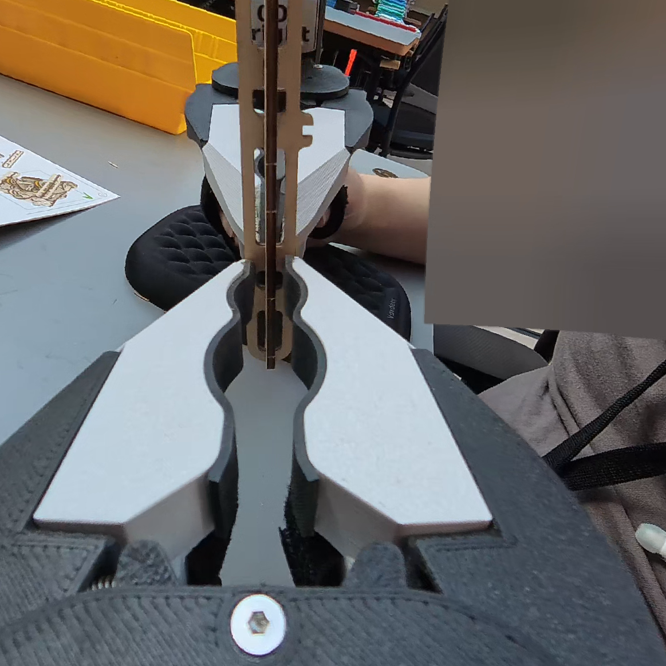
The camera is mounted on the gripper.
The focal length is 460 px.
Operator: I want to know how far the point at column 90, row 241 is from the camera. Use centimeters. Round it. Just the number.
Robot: 28
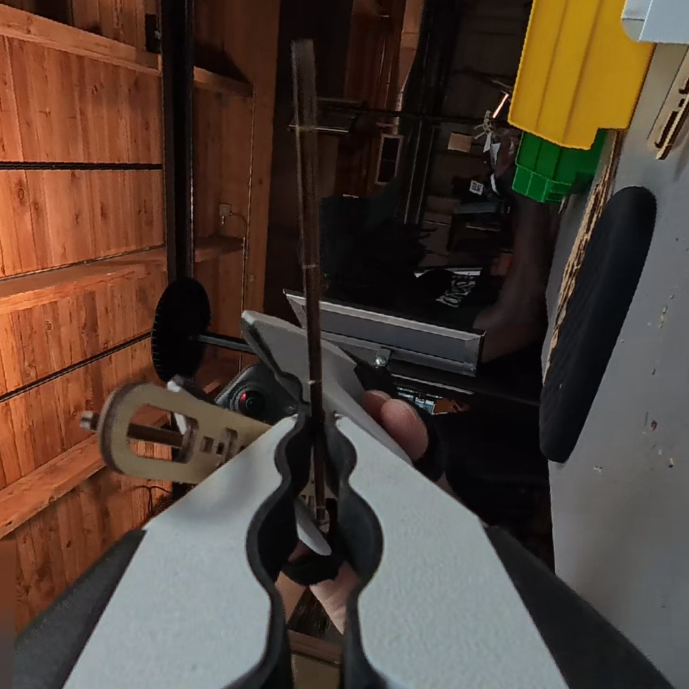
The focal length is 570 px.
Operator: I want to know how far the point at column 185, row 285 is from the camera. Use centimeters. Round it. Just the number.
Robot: 215
